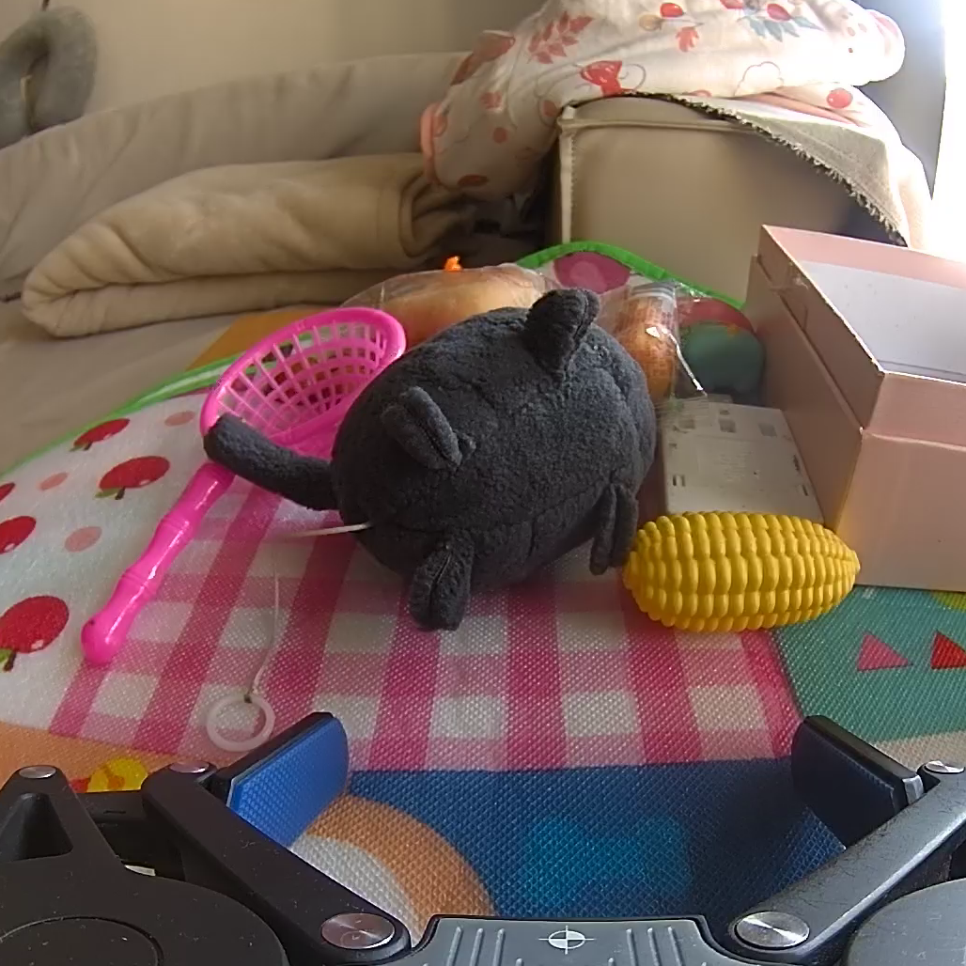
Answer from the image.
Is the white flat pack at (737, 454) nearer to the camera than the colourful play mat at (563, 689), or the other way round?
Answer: the colourful play mat
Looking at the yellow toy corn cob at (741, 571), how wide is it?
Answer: around 3.0 centimeters
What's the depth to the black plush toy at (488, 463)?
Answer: around 15.7 centimeters
